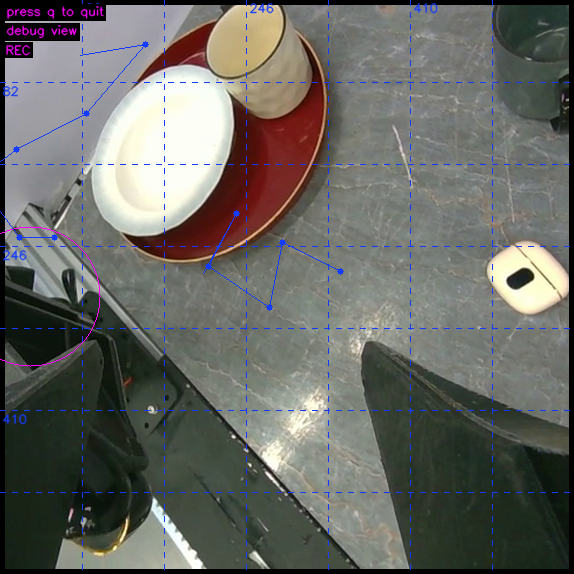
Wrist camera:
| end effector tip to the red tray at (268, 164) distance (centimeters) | 39 |
